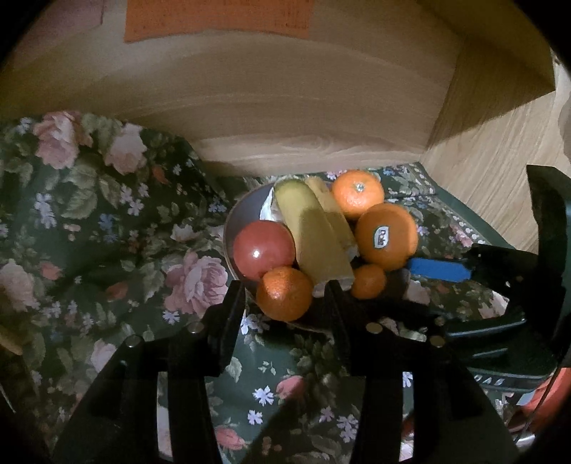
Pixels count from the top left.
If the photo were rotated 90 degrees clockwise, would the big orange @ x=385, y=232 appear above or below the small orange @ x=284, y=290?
below
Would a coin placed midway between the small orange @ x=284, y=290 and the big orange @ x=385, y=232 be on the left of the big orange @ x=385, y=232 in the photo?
yes
